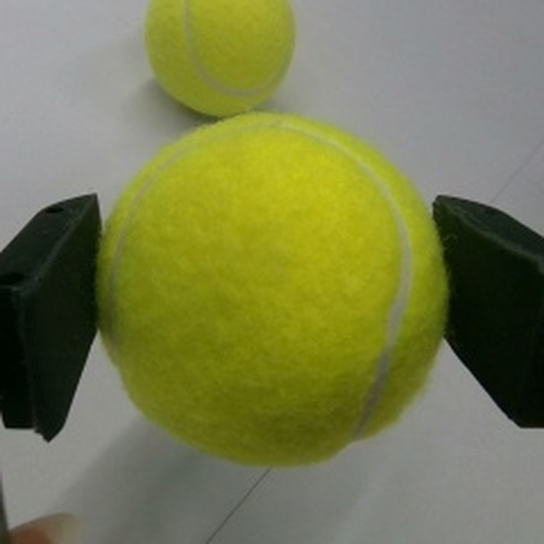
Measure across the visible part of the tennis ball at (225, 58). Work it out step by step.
Real span ≈ 5.9 cm
Endpoints: (150, 58), (289, 58)
Apparent span = 289 − 150 = 139 px
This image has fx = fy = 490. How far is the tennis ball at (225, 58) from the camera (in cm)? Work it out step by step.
Depth = focal length × real span ÷ apparent span = 490 × 5.9 ÷ 139 = 20.8 cm
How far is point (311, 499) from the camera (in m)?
0.157
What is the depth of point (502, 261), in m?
0.082
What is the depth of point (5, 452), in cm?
14.8
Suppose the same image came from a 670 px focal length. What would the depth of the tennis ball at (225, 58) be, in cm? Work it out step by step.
Depth = focal length × real span ÷ apparent span = 670 × 5.9 ÷ 139 = 28.4 cm
